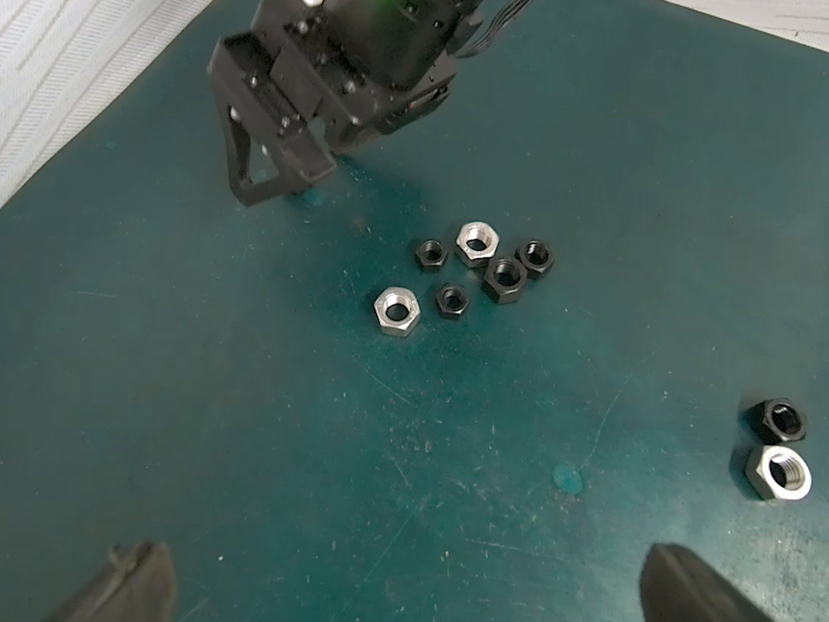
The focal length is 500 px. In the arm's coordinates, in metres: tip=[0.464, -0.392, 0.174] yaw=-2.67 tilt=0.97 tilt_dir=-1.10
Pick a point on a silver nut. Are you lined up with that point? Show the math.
Silver nut: pixel (477, 239)
Going straight down, the gripper lands at: (407, 578)
Error right in the picture ≈ 0.044 m
Error up in the picture ≈ 0.172 m
Picture right, in the arm's axes = (cos(yaw), sin(yaw)) = (cos(-2.67), sin(-2.67)) = (-0.891, -0.454)
Picture up, in the arm's axes = (-sin(yaw), cos(yaw)) = (0.454, -0.891)
Move = error right × picture right + error up × picture up = 0.044 × (-0.891, -0.454) + 0.172 × (0.454, -0.891) = (0.039, -0.173) m
Target = tip + move = (0.464, -0.392) + (0.039, -0.173) = (0.503, -0.565) m
Length of the move = √(0.039² + (-0.173)²) = 0.177 m
Lined up (within 0.02 m)? 0.177 ≥ 0.02, so no
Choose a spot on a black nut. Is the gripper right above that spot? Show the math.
Black nut: pixel (507, 276)
Going straight down, the gripper lands at: (407, 578)
Error right in the picture ≈ 0.060 m
Error up in the picture ≈ 0.148 m
Picture right, in the arm's axes = (cos(yaw), sin(yaw)) = (cos(-2.67), sin(-2.67)) = (-0.891, -0.454)
Picture up, in the arm's axes = (-sin(yaw), cos(yaw)) = (0.454, -0.891)
Move = error right × picture right + error up × picture up = 0.060 × (-0.891, -0.454) + 0.148 × (0.454, -0.891) = (0.014, -0.159) m
Target = tip + move = (0.464, -0.392) + (0.014, -0.159) = (0.478, -0.551) m
Length of the move = √(0.014² + (-0.159)²) = 0.160 m
Lined up (within 0.02 m)? 0.160 ≥ 0.02, so no
